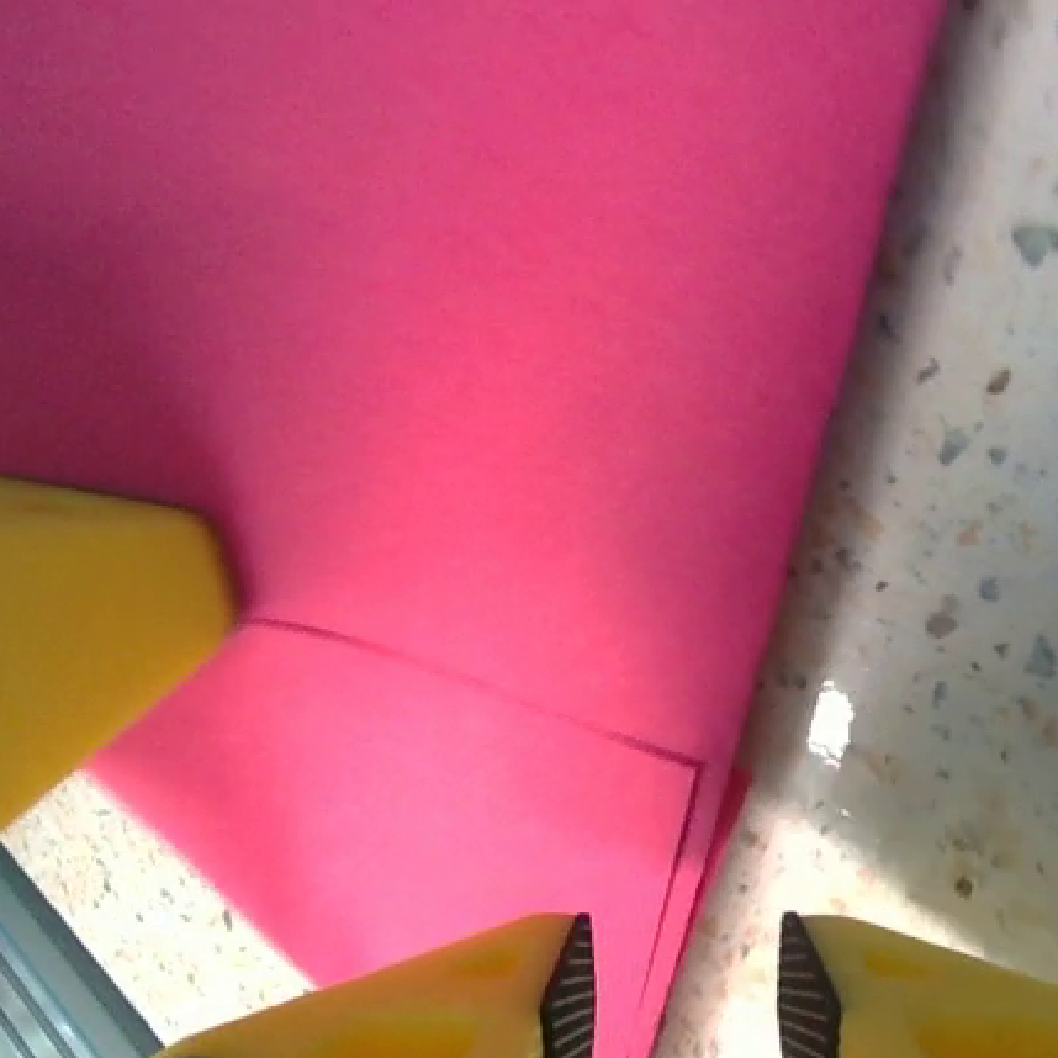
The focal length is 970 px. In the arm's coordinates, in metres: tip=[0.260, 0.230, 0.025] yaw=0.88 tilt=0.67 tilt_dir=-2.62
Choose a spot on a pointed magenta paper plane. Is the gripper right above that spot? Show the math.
Pointed magenta paper plane: at (462, 297)
Where the gripper would land: (797, 868)
Error right in the picture: about -0.032 m
Error up in the picture: about 0.063 m
Picture right, in the arm's axes = (cos(yaw), sin(yaw)) = (cos(0.88), sin(0.88)) = (0.637, 0.771)
Picture up, in the arm's axes = (-sin(yaw), cos(yaw)) = (-0.771, 0.637)
Move = error right * picture right + error up * picture up = -0.032 * (0.637, 0.771) + 0.063 * (-0.771, 0.637) = (-0.069, 0.015) m
Target = tip + move = (0.260, 0.230) + (-0.069, 0.015) = (0.191, 0.245) m
Distance to move = sqrt((-0.069)^2 + 0.015^2) = 0.071 m
Lined up (within 0.02 m)? 0.071 >= 0.02, so no
